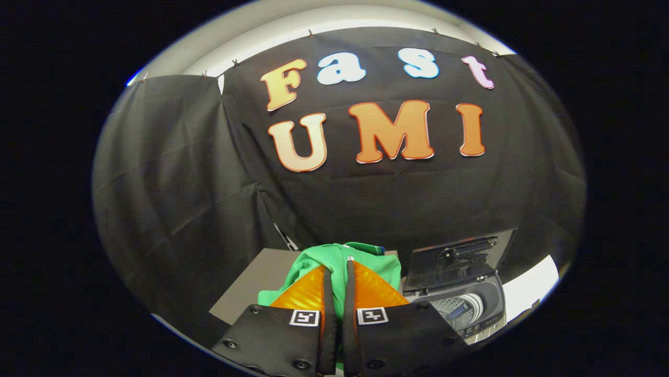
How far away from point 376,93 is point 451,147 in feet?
1.503

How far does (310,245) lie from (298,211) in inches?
13.01

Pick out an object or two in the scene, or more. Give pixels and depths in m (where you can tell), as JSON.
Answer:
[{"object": "green garment", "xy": [335, 257], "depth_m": 0.134}, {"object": "little washing machine", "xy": [464, 309]}]

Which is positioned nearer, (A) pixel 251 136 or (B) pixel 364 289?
(B) pixel 364 289

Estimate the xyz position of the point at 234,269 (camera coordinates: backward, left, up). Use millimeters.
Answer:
(-792, 618, -507)

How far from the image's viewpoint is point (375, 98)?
2.137 feet

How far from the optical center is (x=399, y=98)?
2.048 feet

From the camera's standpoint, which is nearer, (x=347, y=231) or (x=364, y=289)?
(x=364, y=289)

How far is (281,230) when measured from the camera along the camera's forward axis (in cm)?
112.8

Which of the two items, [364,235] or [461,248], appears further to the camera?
[364,235]

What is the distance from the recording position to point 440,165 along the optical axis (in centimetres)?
71.7

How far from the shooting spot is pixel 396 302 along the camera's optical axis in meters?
0.073

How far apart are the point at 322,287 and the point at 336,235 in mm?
987

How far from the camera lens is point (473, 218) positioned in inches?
30.37

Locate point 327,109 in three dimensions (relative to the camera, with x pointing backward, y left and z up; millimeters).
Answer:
(-720, 53, 472)

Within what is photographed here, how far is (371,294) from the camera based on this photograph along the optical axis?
0.085 metres

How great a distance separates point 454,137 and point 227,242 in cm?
132.8

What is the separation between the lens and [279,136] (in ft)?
2.718
